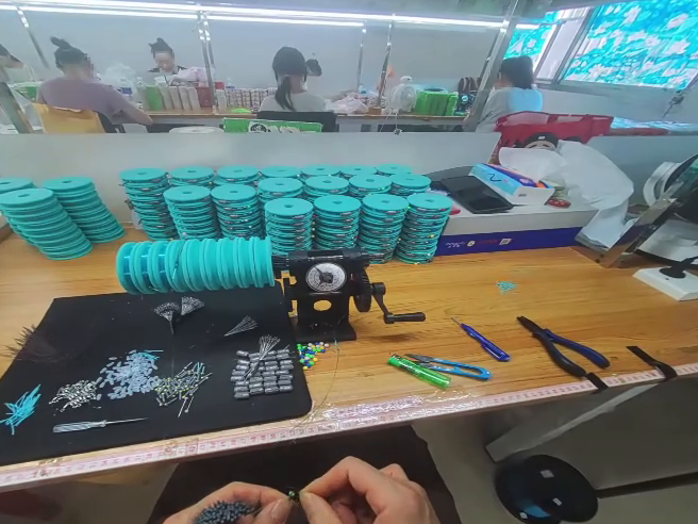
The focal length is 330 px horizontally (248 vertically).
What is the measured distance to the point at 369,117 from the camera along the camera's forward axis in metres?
2.479

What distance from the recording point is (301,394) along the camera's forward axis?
0.391 metres

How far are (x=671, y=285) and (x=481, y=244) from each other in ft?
1.120

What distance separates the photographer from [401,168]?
746mm

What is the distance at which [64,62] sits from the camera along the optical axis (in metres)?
1.503

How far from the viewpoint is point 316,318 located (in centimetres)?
48.5

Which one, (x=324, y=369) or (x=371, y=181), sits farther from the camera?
(x=371, y=181)

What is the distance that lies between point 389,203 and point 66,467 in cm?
60.3

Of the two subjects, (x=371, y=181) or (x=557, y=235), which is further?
(x=557, y=235)

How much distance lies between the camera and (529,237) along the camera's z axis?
75.8 cm

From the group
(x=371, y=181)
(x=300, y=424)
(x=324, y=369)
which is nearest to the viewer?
(x=300, y=424)

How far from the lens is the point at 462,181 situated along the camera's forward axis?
1.212 meters

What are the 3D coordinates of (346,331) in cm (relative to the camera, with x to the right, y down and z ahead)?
(-0.6, 13.1, 47.4)

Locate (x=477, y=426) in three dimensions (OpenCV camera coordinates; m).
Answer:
(0.383, 0.662, 1.057)

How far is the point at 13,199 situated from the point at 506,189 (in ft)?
2.901

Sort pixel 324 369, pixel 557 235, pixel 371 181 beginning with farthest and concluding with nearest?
pixel 557 235
pixel 371 181
pixel 324 369

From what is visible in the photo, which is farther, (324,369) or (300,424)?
(324,369)

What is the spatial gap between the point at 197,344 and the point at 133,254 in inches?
7.61

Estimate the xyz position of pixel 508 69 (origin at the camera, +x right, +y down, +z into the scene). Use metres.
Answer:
(1.042, -1.695, 2.330)

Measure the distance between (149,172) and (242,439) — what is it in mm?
596

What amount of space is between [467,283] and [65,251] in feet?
2.496

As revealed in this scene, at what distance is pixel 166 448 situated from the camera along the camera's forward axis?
1.051 feet

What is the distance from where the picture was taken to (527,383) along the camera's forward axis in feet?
1.483
